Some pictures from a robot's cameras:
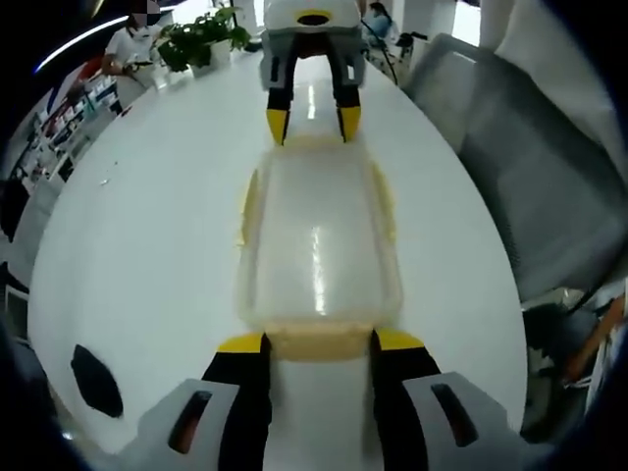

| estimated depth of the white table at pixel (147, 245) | 0.16 m |
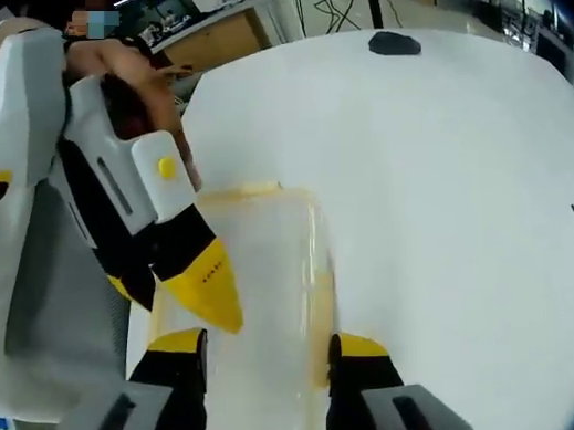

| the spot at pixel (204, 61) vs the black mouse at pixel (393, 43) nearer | the black mouse at pixel (393, 43) |
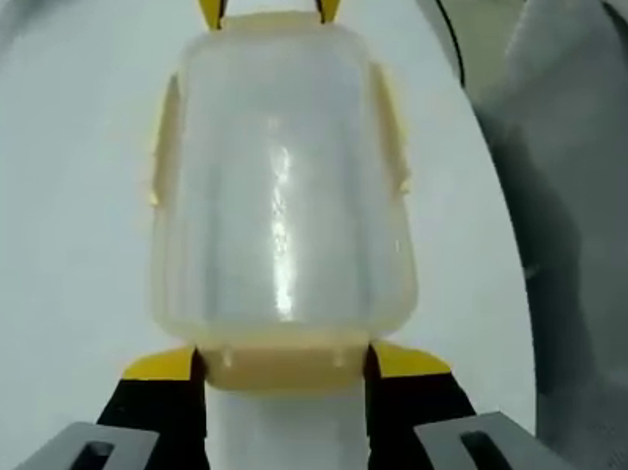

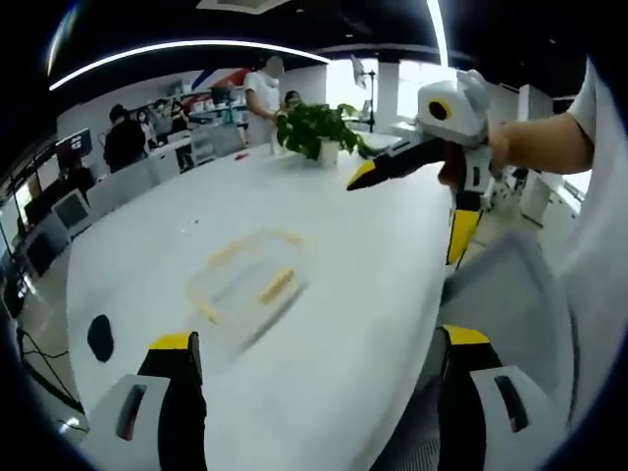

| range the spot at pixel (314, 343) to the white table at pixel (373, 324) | 0.09 m |
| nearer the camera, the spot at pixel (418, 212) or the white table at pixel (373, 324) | the white table at pixel (373, 324) |
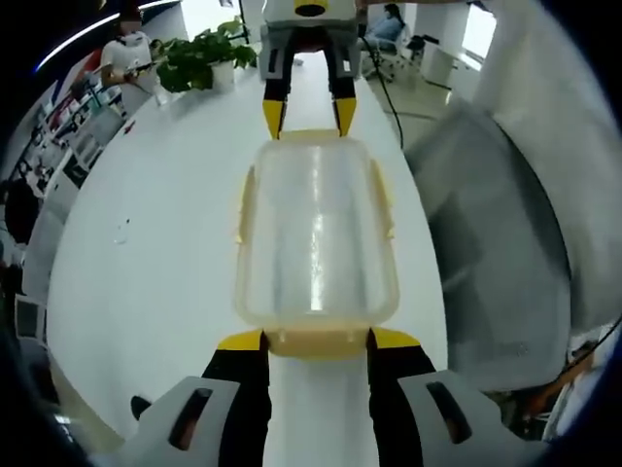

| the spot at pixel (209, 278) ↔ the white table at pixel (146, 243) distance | 0.17 m |
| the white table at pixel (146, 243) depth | 0.29 m |
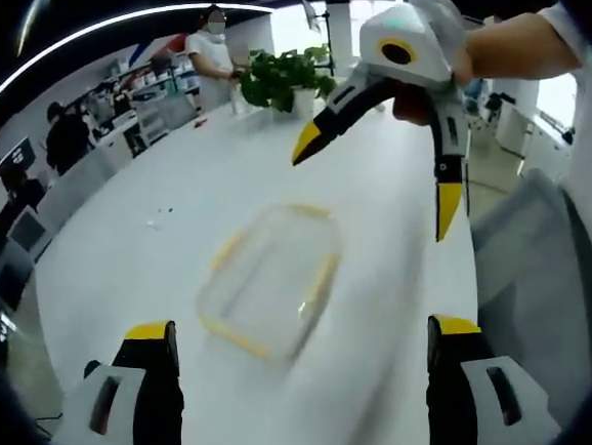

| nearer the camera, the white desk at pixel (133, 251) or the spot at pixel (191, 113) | the white desk at pixel (133, 251) |
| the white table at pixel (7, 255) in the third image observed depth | 0.21 m |
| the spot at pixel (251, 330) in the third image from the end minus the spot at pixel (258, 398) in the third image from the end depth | 0.08 m |
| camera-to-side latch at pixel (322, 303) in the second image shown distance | 0.18 m |
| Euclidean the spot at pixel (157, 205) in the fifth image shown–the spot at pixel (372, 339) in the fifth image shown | 0.44 m |
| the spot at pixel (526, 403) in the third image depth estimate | 0.20 m |
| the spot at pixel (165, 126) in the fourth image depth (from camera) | 3.00 m |
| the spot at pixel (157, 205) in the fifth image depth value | 0.33 m |
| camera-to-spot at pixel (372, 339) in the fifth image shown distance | 0.10 m |
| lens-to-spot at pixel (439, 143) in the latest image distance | 0.15 m |
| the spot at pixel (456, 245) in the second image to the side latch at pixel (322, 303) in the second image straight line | 0.13 m |
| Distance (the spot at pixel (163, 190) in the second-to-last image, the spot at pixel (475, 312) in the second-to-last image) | 0.60 m |
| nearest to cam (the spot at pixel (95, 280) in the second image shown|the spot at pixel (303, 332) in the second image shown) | the spot at pixel (303, 332) in the second image shown |
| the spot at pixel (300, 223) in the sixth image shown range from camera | 0.36 m |
